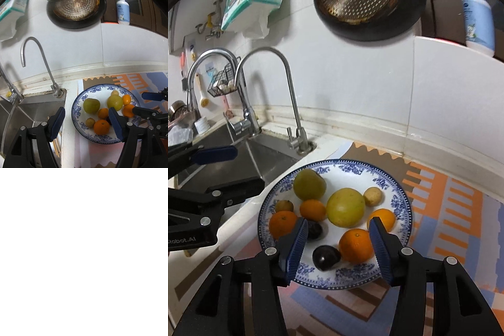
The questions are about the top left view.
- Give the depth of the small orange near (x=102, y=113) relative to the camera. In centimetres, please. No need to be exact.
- Close to 20 cm.
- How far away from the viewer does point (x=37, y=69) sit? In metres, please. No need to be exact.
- 0.36 m, roughly.
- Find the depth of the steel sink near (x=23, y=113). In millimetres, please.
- About 282 mm from the camera.
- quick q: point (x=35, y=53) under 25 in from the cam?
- yes
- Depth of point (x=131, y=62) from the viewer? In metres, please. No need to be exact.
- Roughly 0.36 m.
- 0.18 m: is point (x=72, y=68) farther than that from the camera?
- yes
